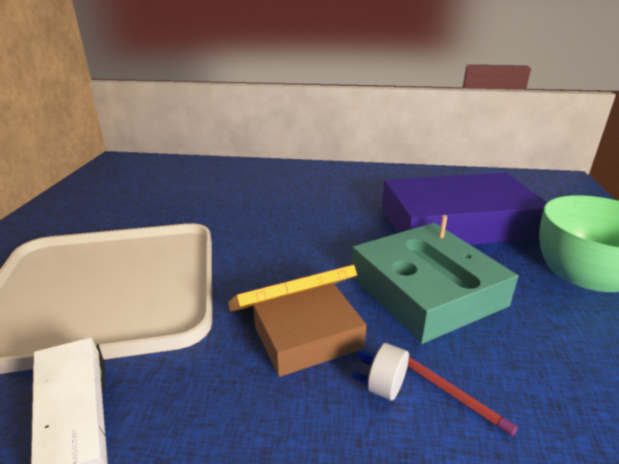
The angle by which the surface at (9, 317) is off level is 0°.
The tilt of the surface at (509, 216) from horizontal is 89°.
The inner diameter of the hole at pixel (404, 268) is 29 millimetres.
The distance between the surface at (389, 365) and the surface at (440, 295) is 117 millimetres.
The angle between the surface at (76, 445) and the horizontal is 17°.
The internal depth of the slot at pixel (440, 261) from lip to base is 17 millimetres.
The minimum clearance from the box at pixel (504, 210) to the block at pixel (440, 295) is 4 millimetres.
